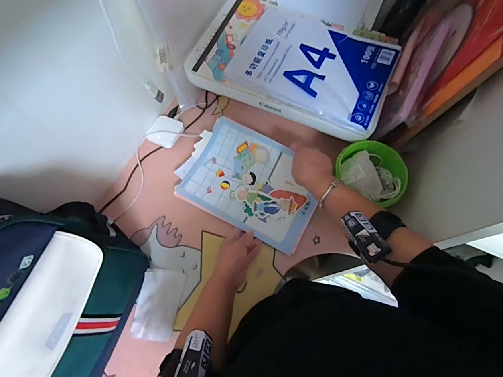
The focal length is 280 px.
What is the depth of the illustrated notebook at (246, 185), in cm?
61.2
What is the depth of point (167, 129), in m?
0.678
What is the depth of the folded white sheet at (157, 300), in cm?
54.2
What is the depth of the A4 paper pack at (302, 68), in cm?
56.1
